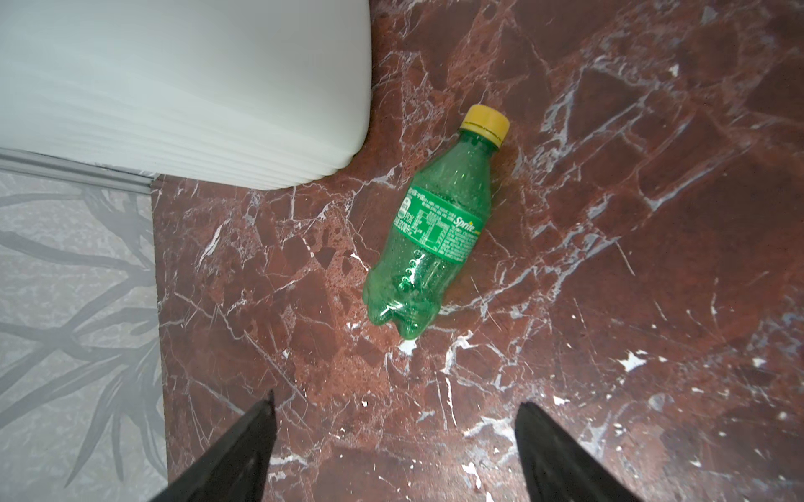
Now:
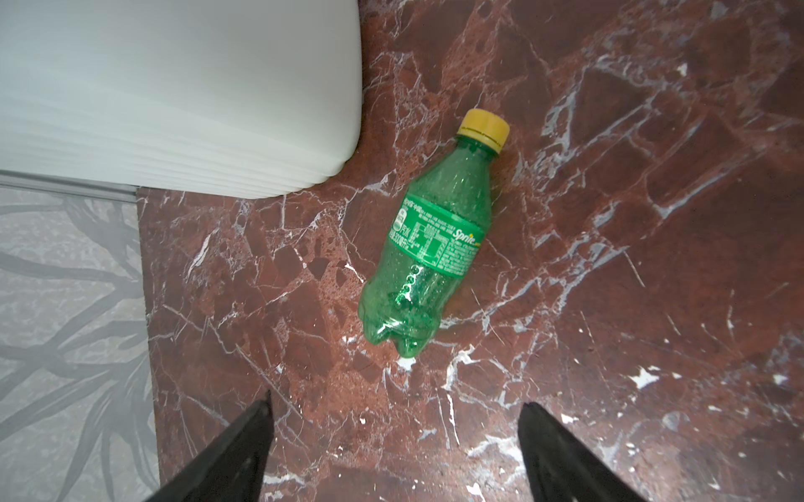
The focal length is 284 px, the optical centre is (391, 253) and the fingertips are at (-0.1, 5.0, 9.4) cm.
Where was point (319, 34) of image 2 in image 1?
[332, 33]
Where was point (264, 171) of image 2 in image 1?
[274, 160]
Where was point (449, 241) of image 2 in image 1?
[450, 228]
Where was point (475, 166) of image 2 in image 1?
[476, 159]
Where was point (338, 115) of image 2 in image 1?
[347, 109]
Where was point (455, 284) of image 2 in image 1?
[455, 270]
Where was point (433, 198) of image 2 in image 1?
[435, 188]
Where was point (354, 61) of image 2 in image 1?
[364, 57]
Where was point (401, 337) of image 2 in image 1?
[403, 319]
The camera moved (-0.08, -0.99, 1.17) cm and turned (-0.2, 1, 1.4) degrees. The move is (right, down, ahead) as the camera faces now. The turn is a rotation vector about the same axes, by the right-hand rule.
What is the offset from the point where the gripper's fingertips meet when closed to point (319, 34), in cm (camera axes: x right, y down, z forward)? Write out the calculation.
In image 1: (332, 33)
Lens distortion: small
Corrected for the turn = (332, 33) rotated by (0.2, -1, -1.4) degrees = (321, 32)
Shift in x = 321 - 319 = 2 px, too small to triangulate
Estimated depth ≈ 21.0 cm
Right of the camera ≈ -5.3 cm
Down from the camera ≈ -15.2 cm
From the fingertips = (right, down, depth) - fingertips = (-5.3, -15.2, 21.0) - (-0.1, 5.0, 9.4) = (-5.2, -20.2, 11.6) cm
Between the fingers? no
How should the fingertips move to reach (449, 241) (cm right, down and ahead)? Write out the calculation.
In image 1: (450, 228)
Lens distortion: small
Corrected for the turn = (450, 228) rotated by (0.2, -1, -1.4) degrees = (444, 226)
Shift in y = 226 - 241 = -15 px
Pixels from centre = 226 - 253 = -27 px
Depth = (focal length · move down - pixels from centre · move ahead) / shift = (284 · (-0.99) - (-27) · 1.17) / (-15) = (-281.16 - (-31.59)) / (-15) = -249.57 / (-15) = 16.6 cm
Right of the camera = (x - centre x) · depth / focal length = (449 - 391) · 16.6 / 284 = 3.4 cm
Down from the camera = (y - centre y) · depth / focal length = (241 - 253) · 16.6 / 284 = -0.7 cm
From the fingertips = (right, down, depth) - fingertips = (3.4, -0.7, 16.6) - (-0.1, 5.0, 9.4) = (3.5, -5.7, 7.2) cm
Between the fingers? no
